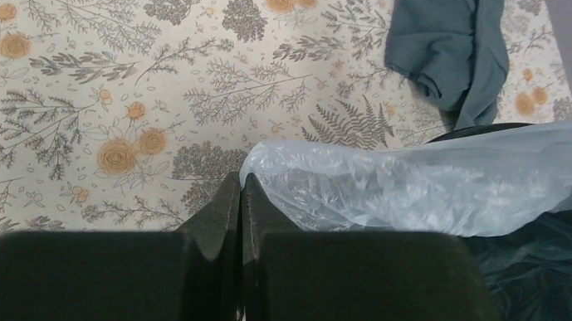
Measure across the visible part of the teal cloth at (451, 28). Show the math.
Actual span ~ 17.1 cm
Endpoints: (389, 28), (501, 28)
Span in the image = 501 - 389 = 112 px
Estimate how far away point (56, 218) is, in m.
0.359
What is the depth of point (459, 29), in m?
0.497
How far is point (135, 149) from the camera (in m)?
0.391
